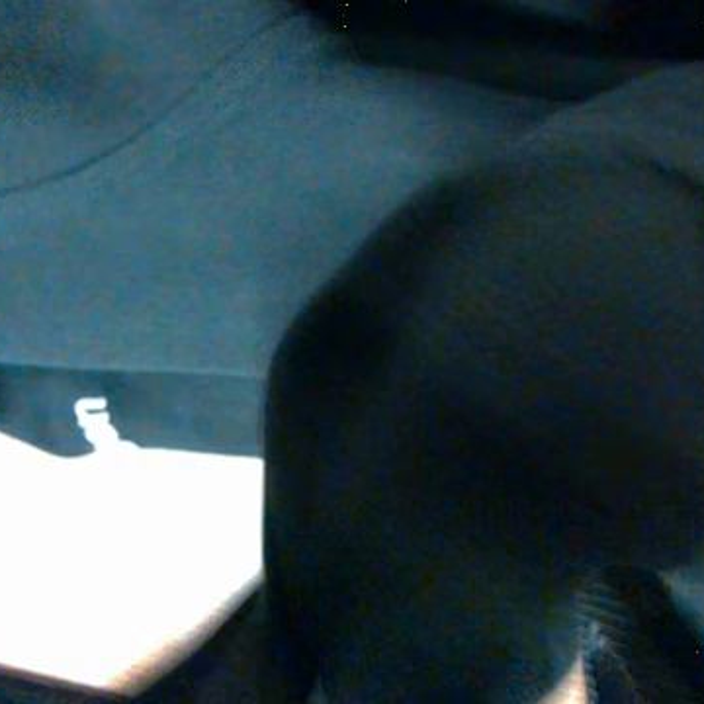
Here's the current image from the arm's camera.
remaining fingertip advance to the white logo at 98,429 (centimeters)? 9.1 cm
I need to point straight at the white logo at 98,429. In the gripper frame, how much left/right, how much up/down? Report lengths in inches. 4.1 in to the left; 1.2 in down
